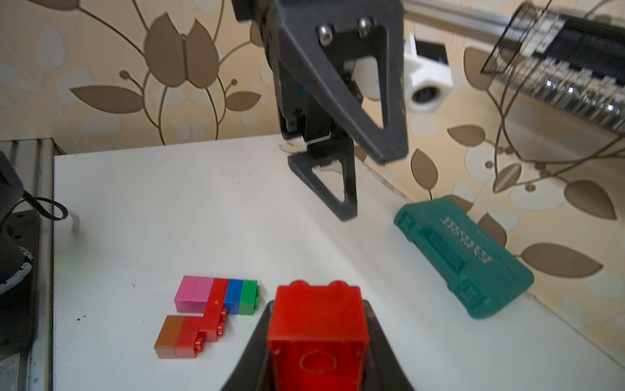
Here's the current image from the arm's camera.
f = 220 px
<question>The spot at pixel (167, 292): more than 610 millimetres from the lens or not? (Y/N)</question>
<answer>N</answer>
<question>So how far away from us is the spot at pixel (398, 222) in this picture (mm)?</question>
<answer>It's about 534 millimetres away.</answer>
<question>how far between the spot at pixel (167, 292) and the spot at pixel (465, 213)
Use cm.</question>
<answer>Best guess: 66.1 centimetres.</answer>
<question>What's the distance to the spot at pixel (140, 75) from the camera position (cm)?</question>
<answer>Approximately 49.6 centimetres.</answer>
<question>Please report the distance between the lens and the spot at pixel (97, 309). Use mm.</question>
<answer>Its depth is about 272 millimetres.</answer>
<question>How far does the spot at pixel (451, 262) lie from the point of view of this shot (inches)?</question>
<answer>17.6 inches or so.</answer>
